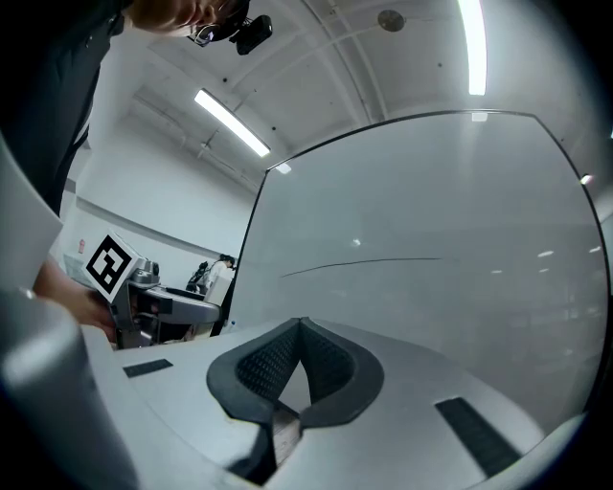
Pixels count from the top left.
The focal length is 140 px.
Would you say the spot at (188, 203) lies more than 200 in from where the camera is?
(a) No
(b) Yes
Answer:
(a) No
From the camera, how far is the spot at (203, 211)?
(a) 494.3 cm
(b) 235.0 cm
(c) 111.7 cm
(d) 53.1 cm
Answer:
(b) 235.0 cm
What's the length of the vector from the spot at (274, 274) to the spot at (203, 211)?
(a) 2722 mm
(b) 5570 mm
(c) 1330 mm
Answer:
(a) 2722 mm
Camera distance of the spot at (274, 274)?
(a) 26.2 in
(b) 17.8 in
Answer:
(b) 17.8 in
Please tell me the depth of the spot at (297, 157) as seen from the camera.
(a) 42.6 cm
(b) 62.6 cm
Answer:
(b) 62.6 cm
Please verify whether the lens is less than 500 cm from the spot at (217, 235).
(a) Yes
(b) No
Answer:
(a) Yes
